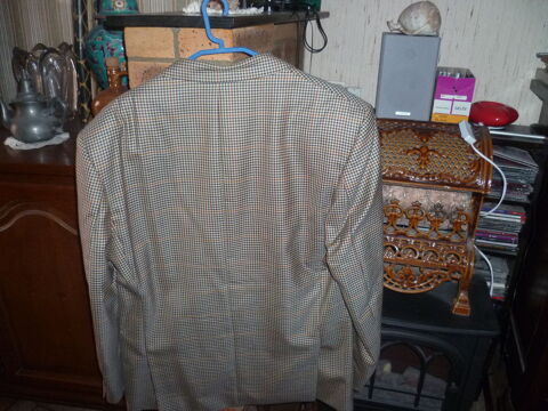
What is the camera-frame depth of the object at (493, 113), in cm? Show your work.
Opposite edges: (469, 111), (518, 116)
Actual span across the view ≈ 13.0 cm
Span in the image = √((518 - 469)² + (116 - 111)²) = 49 px
Focal length ≈ 440 px
Distance = focal length × actual span / span in the image = 440 × 13.0 / 49 = 116.7 cm
